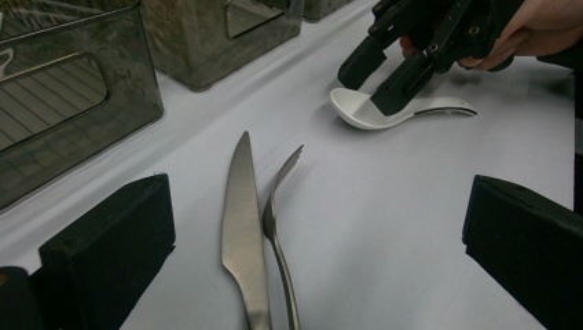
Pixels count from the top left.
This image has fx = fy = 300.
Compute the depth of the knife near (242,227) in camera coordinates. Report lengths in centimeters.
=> 16.1 centimeters.
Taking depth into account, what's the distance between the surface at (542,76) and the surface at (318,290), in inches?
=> 13.2 inches.
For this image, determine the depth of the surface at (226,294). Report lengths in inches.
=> 5.5 inches.
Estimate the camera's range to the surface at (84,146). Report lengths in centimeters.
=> 17.6 centimeters.
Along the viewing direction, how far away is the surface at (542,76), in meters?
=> 0.308 meters.
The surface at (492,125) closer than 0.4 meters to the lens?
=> Yes.
